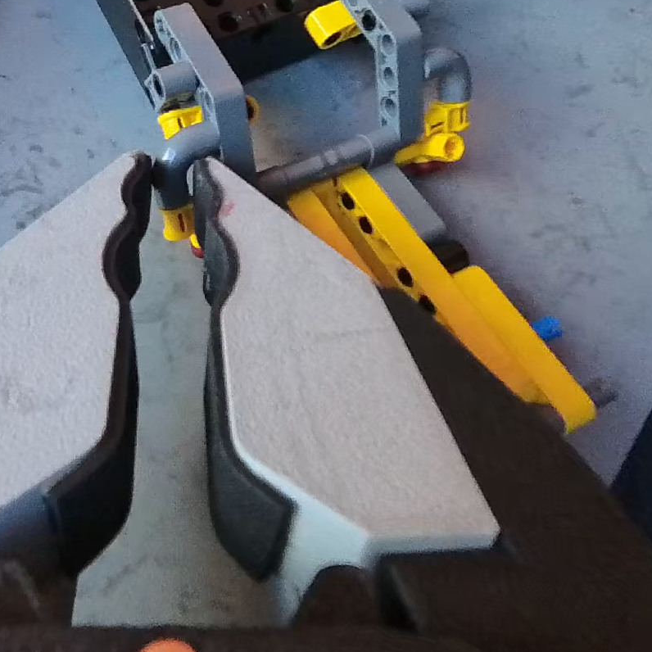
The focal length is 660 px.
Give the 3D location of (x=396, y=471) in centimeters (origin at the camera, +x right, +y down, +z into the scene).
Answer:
(0.6, 1.5, 7.7)

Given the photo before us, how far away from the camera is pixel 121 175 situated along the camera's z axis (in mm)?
112

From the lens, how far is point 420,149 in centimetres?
17.6

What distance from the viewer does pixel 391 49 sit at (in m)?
0.155

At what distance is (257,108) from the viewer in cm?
17.7

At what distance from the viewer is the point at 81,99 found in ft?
0.530

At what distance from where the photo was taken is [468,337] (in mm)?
158

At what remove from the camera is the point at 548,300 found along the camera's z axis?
0.193 metres

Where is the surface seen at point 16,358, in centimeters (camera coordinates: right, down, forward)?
(-3.9, 0.4, 7.8)

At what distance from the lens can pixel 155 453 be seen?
151 mm

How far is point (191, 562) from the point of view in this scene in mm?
149
